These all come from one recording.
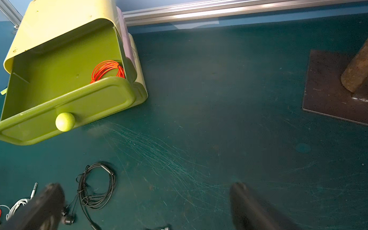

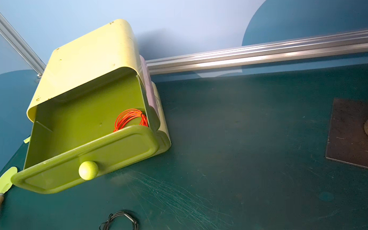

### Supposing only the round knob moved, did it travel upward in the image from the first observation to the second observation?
No

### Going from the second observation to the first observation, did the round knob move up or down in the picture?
Up

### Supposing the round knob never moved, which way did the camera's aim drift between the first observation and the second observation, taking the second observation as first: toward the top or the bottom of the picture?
The bottom

